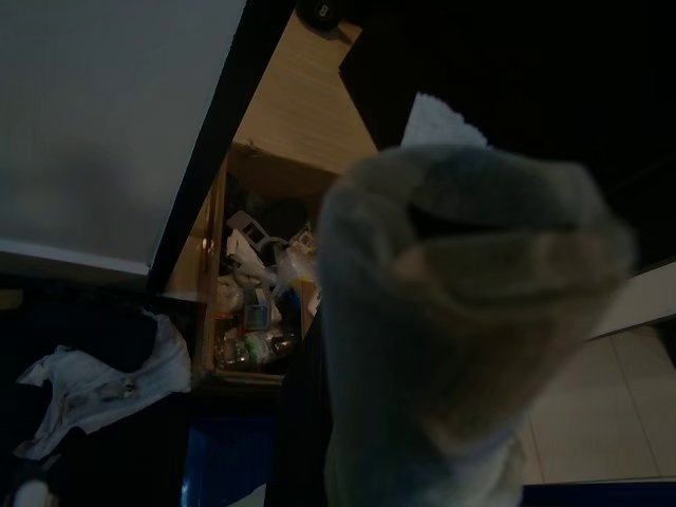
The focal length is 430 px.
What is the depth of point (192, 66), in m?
0.346
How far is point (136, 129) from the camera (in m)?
0.412
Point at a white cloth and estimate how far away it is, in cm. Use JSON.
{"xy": [95, 395], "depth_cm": 64.3}
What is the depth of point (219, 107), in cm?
37.1
